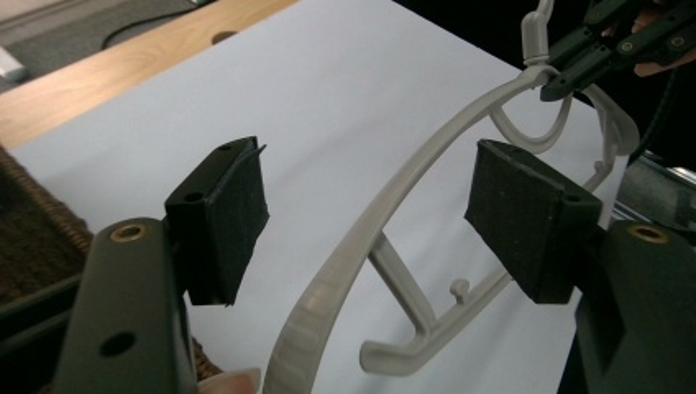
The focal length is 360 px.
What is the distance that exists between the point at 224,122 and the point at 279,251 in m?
0.162

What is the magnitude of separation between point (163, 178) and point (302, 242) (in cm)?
14.4

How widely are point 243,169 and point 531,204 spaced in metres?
0.073

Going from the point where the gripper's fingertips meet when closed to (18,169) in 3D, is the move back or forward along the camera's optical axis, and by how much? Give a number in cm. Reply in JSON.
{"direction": "forward", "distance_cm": 8.2}

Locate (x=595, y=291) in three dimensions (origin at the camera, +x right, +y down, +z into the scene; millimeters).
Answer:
(48, 18, 69)

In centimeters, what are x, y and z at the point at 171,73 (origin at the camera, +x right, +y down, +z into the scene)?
(-20.2, -14.2, 40.5)

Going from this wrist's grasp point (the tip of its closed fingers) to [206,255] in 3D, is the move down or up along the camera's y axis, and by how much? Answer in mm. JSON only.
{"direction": "down", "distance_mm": 18}

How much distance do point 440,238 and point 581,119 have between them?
1.019 ft

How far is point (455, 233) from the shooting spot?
13.85 inches

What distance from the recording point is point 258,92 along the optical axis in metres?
0.411

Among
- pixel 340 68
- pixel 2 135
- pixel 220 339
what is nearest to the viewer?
pixel 220 339

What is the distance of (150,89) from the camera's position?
0.387m

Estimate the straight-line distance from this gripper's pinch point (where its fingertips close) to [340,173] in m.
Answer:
0.262

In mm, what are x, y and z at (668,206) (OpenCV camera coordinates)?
(1194, 32, 1316)

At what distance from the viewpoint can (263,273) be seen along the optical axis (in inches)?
11.68

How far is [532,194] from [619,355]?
0.126 feet

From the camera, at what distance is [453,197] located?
377 millimetres

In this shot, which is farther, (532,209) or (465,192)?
(465,192)

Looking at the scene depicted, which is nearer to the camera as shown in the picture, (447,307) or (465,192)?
(447,307)

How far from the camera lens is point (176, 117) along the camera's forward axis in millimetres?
371

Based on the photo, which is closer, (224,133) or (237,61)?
(224,133)

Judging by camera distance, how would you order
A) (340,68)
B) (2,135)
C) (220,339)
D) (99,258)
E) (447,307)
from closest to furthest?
1. (99,258)
2. (220,339)
3. (447,307)
4. (2,135)
5. (340,68)

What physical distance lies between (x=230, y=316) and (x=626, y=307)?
0.265 metres

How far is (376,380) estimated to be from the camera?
267 millimetres

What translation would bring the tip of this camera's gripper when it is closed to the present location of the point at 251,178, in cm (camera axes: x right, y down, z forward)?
(-3.2, -0.1, -0.7)

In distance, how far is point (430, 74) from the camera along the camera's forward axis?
1.602 feet

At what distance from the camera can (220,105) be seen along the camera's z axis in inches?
15.38
